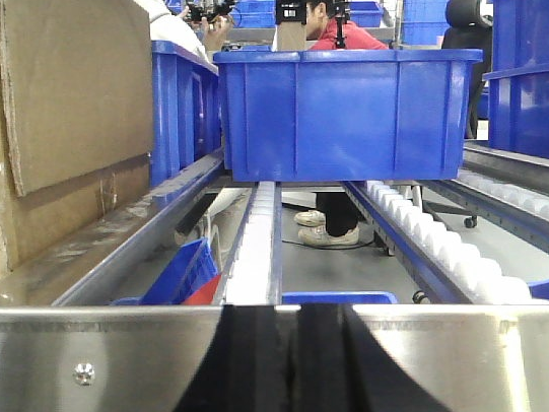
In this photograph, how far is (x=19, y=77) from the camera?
0.934 ft

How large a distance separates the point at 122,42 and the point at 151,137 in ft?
0.644

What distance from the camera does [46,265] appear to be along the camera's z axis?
0.954 feet

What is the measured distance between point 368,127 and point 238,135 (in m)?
0.180

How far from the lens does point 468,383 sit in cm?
20.0

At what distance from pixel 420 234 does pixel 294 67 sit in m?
0.331

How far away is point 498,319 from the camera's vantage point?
0.665 ft

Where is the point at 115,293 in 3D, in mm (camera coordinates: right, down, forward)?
(-99, 55, 315)

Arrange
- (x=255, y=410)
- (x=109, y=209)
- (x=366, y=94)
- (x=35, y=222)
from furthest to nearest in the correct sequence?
(x=366, y=94) > (x=109, y=209) > (x=35, y=222) > (x=255, y=410)

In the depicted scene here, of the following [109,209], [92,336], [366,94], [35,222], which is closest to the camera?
[92,336]

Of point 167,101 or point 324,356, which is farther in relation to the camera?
point 167,101

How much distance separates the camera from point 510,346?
20.1cm

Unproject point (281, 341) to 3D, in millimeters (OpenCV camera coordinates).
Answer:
(1, 26, 97)

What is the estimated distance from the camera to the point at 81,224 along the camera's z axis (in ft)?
1.341

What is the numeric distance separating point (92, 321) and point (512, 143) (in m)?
0.908

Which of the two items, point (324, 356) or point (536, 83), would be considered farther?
point (536, 83)

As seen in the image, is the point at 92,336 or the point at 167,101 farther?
the point at 167,101

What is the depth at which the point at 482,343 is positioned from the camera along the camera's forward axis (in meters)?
0.202

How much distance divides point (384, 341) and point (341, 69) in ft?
1.704

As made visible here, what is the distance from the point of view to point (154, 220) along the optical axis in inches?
16.59

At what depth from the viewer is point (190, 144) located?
0.833m

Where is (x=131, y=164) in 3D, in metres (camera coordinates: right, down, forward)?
(-0.155, -0.045, 0.546)

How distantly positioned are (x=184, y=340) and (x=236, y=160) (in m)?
0.521
